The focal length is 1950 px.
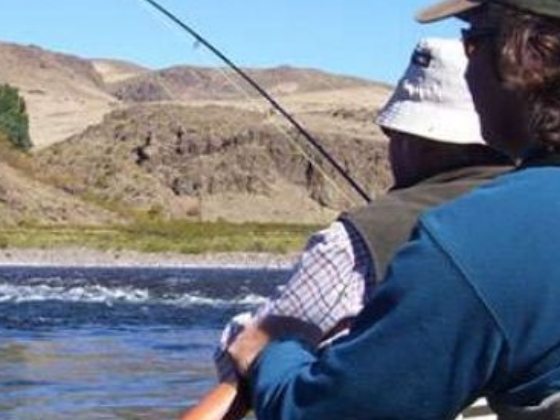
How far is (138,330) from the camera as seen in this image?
21.3 meters

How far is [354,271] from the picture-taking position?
3076 millimetres

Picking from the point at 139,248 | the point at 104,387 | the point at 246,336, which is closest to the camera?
the point at 246,336

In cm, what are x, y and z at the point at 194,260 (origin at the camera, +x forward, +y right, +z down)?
(5820, -255, 150)

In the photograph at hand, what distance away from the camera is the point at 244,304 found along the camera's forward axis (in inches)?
1177

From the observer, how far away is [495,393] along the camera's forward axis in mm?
2428

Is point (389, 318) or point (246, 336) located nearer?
point (389, 318)

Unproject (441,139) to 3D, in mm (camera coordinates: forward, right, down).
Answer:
(3339, 275, -120)

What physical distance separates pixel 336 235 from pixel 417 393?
72 centimetres

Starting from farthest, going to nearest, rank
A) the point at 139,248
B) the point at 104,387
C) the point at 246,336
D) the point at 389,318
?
the point at 139,248
the point at 104,387
the point at 246,336
the point at 389,318

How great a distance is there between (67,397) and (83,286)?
2312 cm

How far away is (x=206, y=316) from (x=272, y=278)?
71.0ft

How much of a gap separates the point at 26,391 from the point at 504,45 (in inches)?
421

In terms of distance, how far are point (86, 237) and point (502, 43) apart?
61294 millimetres

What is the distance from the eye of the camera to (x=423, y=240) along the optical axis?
237 centimetres

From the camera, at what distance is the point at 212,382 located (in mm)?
14187

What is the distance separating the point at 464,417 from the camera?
10.5 feet

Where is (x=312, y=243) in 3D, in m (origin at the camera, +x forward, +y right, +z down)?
(3.11, 0.05, 0.05)

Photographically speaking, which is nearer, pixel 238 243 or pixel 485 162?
pixel 485 162

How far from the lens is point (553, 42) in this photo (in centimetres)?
248

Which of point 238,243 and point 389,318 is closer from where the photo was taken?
point 389,318

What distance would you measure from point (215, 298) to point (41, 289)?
345 centimetres

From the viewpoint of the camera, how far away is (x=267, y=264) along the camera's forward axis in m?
58.1
